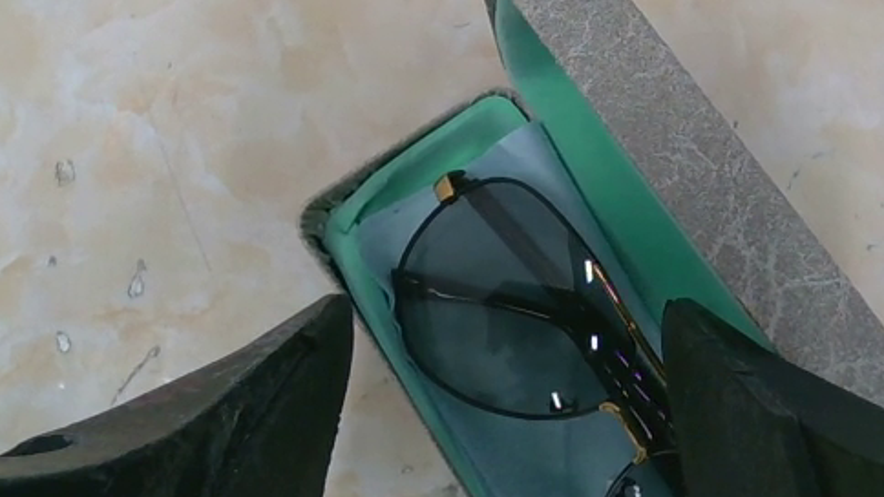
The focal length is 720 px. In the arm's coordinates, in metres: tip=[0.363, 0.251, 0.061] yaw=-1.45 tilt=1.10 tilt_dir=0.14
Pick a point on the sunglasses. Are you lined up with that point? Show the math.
Sunglasses: at (490, 326)
Where the gripper would land, going straight down: (513, 327)
Offset right in the image: about -0.006 m
Offset up in the image: about 0.001 m
Image right, in the arm's axes = (cos(yaw), sin(yaw)) = (cos(-1.45), sin(-1.45)) = (0.121, -0.993)
Image up, in the arm's axes = (-sin(yaw), cos(yaw)) = (0.993, 0.121)
Move = offset right * image right + offset up * image up = -0.006 * (0.121, -0.993) + 0.001 * (0.993, 0.121) = (0.000, 0.006) m
Target = tip + move = (0.363, 0.251) + (0.000, 0.006) = (0.363, 0.257) m
Distance to move = sqrt(0.000^2 + 0.006^2) = 0.006 m
Lined up (within 0.02 m)? 0.006 < 0.02, so yes
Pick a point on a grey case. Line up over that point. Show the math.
Grey case: at (673, 125)
Where the gripper would land, going straight down: (513, 327)
Offset right in the image: about 0.027 m
Offset up in the image: about 0.027 m
Image right, in the arm's axes = (cos(yaw), sin(yaw)) = (cos(-1.45), sin(-1.45)) = (0.121, -0.993)
Image up, in the arm's axes = (-sin(yaw), cos(yaw)) = (0.993, 0.121)
Move = offset right * image right + offset up * image up = 0.027 * (0.121, -0.993) + 0.027 * (0.993, 0.121) = (0.030, -0.024) m
Target = tip + move = (0.363, 0.251) + (0.030, -0.024) = (0.393, 0.227) m
Distance to move = sqrt(0.030^2 + (-0.024)^2) = 0.038 m
Lined up to begin with (within 0.02 m)? 0.038 >= 0.02, so no
